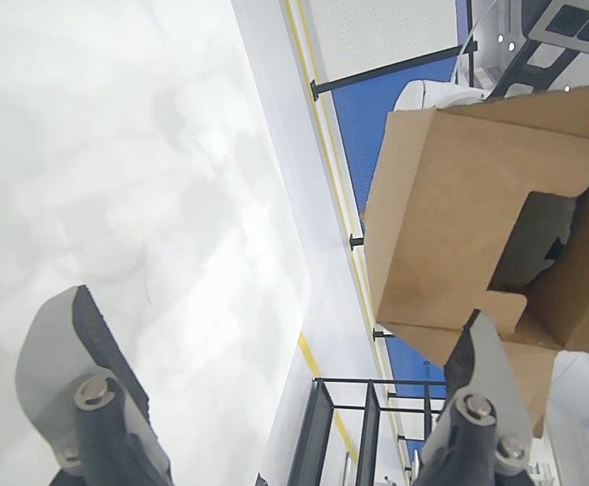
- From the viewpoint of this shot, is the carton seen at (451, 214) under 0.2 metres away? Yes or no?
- Yes.
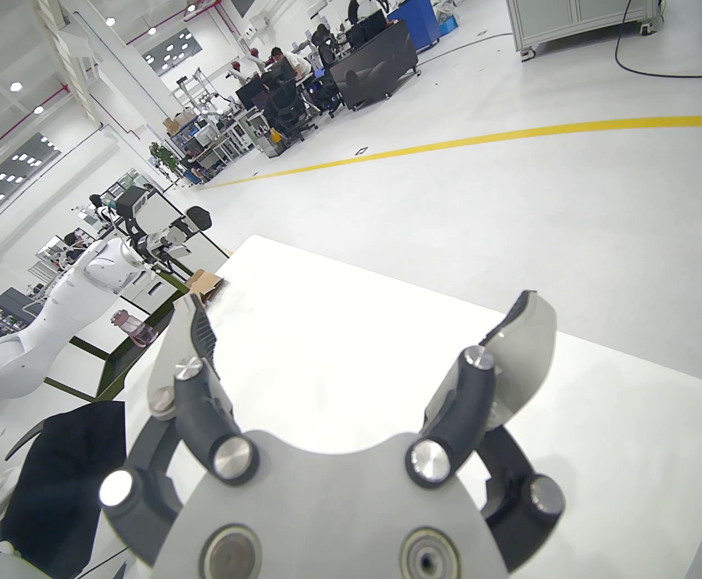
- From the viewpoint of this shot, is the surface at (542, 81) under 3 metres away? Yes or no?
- Yes.
